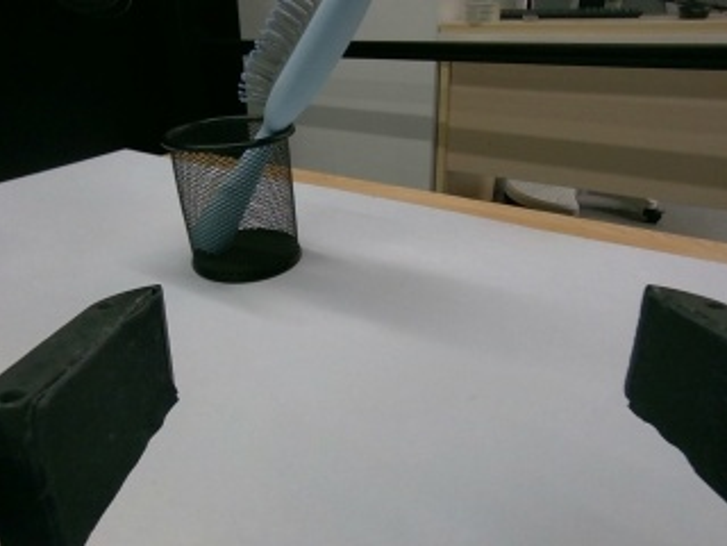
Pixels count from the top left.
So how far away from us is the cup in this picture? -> Around 12.5 in.
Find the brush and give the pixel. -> (x=298, y=53)
